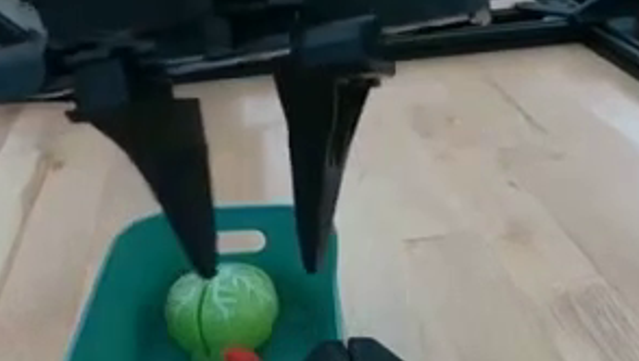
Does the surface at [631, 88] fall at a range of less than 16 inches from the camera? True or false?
false
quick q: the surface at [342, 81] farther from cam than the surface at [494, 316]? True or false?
false
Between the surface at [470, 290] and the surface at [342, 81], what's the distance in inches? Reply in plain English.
The distance from the surface at [470, 290] to the surface at [342, 81] is 7.3 inches.
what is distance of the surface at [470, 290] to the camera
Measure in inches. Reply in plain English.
Along the camera's viewing axis, the surface at [470, 290] is 15.0 inches out.
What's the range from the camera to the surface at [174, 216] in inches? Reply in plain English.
Looking through the camera, the surface at [174, 216] is about 10.5 inches away.
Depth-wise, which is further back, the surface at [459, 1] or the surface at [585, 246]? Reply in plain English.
Looking at the surface at [459, 1] and the surface at [585, 246], the one further back is the surface at [585, 246].
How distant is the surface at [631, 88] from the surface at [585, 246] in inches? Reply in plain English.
The 3D distance between the surface at [585, 246] and the surface at [631, 88] comes to 10.4 inches.
